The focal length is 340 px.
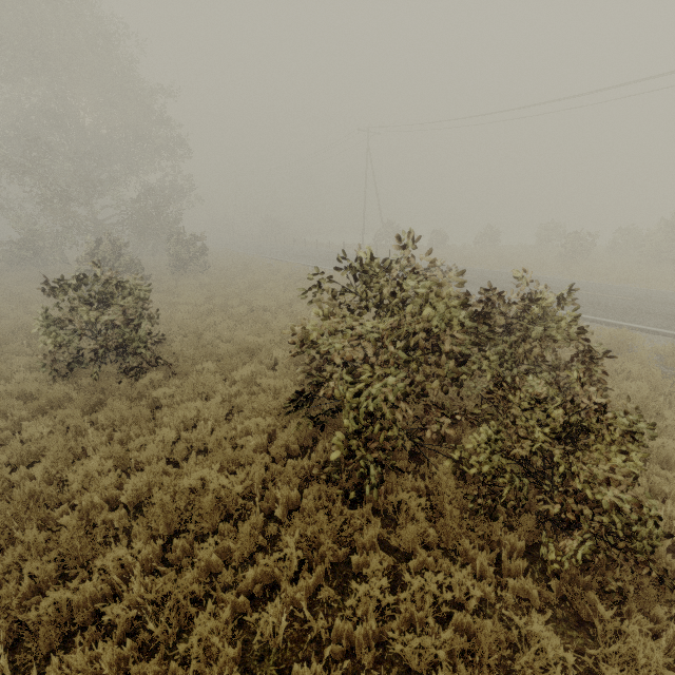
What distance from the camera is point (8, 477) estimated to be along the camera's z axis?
5445 mm

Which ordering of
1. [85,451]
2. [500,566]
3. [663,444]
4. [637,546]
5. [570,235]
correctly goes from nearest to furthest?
1. [637,546]
2. [500,566]
3. [663,444]
4. [85,451]
5. [570,235]

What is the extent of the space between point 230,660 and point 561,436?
4.21 meters

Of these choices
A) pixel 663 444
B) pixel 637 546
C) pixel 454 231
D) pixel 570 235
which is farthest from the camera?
pixel 454 231

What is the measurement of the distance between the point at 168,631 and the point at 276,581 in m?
1.21

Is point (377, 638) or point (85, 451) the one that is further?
point (85, 451)

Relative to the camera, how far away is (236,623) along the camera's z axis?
3.39 meters

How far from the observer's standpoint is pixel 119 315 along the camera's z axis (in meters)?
7.71

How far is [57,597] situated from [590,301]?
58.4ft

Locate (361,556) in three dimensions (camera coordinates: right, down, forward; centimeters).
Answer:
(31, 282, 436)

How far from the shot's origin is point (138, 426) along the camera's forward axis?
6.68 m

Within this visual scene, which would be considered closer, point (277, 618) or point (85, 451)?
point (277, 618)

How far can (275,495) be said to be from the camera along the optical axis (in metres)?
5.03

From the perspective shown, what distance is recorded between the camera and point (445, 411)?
20.8 ft

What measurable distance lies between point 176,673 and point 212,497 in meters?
1.75

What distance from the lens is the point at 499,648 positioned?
346 centimetres

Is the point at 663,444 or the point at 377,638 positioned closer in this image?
the point at 377,638

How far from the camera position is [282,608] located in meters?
3.72

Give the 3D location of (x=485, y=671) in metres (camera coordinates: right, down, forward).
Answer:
(1.28, 2.88, 2.91)

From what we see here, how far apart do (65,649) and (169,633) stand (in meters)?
1.11

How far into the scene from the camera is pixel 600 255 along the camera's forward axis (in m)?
26.5

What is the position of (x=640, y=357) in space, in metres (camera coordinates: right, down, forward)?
(7.66, 0.49, 8.53)

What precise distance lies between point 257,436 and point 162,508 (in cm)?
199
